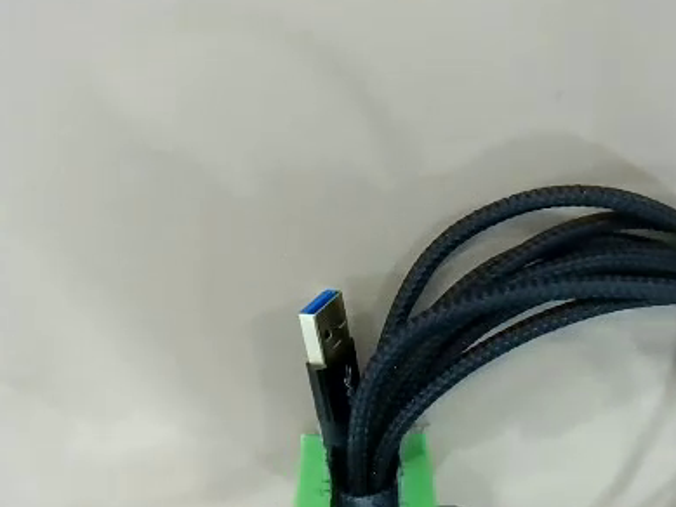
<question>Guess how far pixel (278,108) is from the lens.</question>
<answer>I'd say 12.8 cm.</answer>
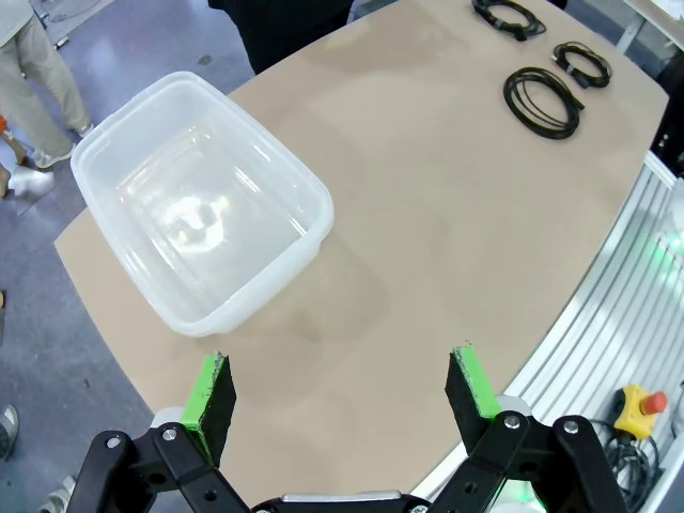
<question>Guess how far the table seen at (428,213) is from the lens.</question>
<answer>I'd say 50.8 cm.</answer>
